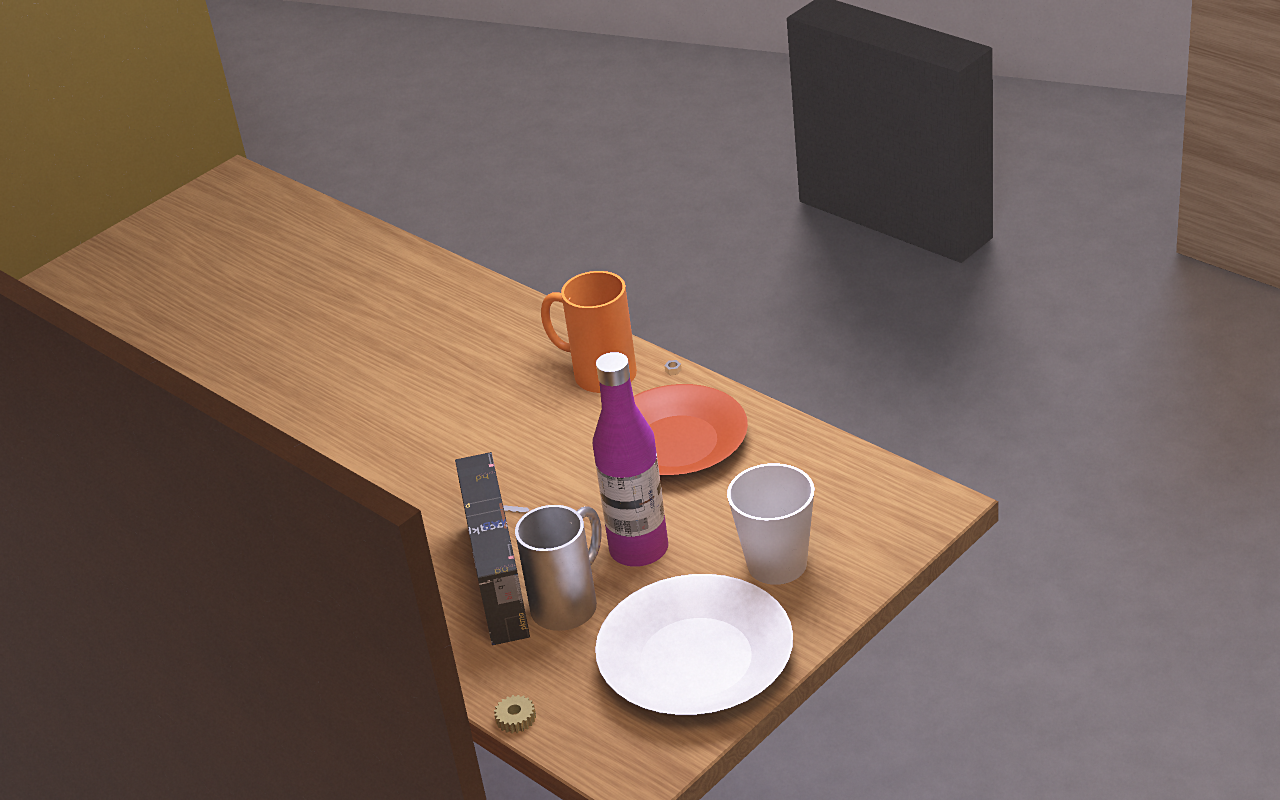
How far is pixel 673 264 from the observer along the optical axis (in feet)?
13.367

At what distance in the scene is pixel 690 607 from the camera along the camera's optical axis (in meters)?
1.958

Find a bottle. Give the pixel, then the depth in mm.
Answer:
(627, 470), 1949 mm

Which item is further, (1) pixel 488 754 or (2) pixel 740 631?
(1) pixel 488 754

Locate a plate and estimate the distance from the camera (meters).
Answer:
(694,644), 1.924 meters

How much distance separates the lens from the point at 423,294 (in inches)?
96.26

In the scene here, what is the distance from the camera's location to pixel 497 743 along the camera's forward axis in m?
1.866

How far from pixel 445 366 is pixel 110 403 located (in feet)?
2.442

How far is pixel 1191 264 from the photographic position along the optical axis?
153.00 inches

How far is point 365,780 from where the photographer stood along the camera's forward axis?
1.652 m

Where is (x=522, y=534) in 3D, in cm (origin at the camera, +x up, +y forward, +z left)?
(-12.8, 194.5, 11.2)

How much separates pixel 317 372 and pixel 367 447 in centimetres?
16.3

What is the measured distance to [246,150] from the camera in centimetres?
462.1

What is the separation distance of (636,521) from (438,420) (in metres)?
0.351

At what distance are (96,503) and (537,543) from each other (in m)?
0.431

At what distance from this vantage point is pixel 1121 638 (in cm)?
313.6

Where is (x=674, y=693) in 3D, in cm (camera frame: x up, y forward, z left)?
(-26.9, 187.7, -3.2)

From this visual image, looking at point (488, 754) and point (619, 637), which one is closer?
point (619, 637)

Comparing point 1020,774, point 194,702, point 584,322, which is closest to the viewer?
point 194,702
